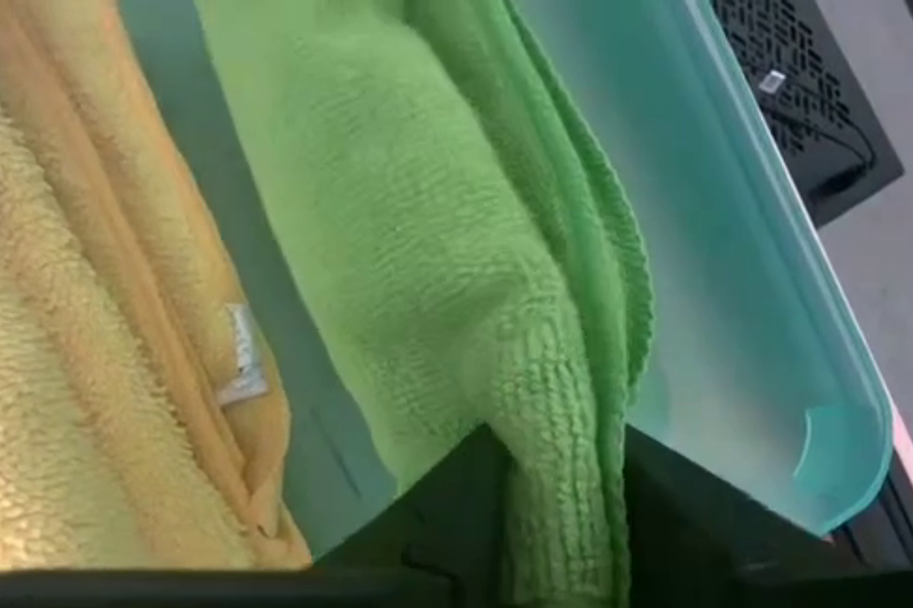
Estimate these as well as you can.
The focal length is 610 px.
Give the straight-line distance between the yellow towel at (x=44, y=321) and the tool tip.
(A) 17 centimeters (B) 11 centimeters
(B) 11 centimeters
